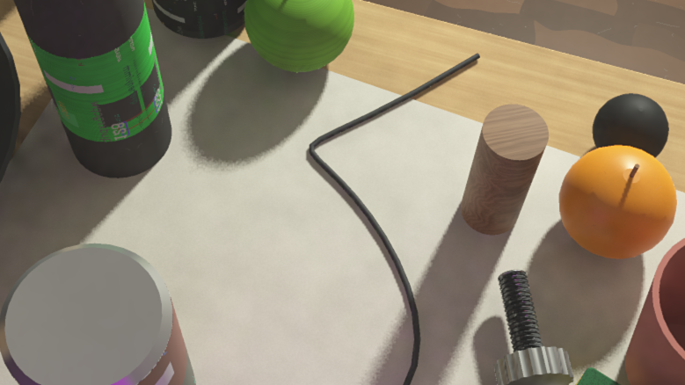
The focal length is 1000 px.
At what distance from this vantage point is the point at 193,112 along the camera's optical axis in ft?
1.99

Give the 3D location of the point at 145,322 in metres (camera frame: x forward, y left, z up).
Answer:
(0.422, 0.083, -0.055)

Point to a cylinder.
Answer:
[503, 168]

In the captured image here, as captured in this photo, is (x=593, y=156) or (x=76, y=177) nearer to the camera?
(x=593, y=156)

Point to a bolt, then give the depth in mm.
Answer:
[529,355], 496 mm

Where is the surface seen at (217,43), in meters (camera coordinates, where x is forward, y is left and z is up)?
(0.632, 0.079, 0.094)

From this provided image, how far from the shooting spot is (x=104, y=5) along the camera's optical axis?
1.513 ft

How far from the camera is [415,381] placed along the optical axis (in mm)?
527

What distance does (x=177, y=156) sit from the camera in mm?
590

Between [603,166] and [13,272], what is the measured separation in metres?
0.33

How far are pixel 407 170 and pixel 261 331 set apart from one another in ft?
0.43

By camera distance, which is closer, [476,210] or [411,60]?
[476,210]

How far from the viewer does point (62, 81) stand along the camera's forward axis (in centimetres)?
50.2

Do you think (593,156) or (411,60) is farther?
(411,60)

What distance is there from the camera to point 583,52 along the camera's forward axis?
1472 mm

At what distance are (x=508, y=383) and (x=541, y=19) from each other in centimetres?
108.2

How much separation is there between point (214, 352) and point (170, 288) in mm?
45

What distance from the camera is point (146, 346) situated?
41.7 cm

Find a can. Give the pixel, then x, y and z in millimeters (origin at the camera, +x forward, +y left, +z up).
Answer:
(97, 338), at (418, 103, -61)

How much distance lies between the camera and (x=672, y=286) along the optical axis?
0.51 meters
